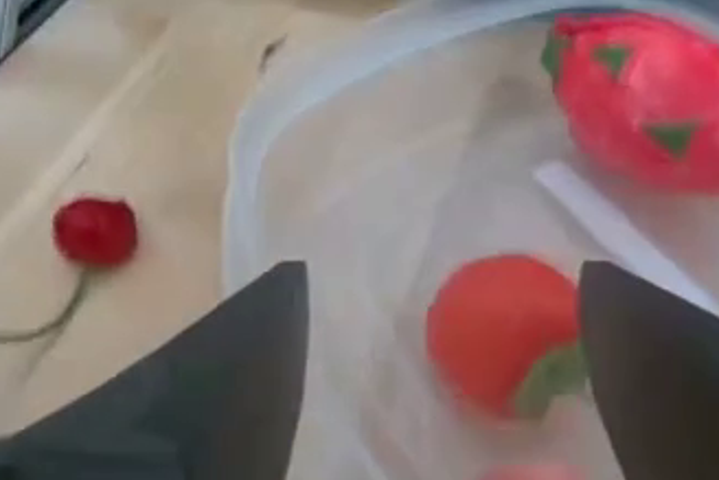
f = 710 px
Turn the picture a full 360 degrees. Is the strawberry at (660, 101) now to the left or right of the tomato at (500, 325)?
right
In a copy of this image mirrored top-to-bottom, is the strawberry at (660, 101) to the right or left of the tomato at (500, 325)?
right
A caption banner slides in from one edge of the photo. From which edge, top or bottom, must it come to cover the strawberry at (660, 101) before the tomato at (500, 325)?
top
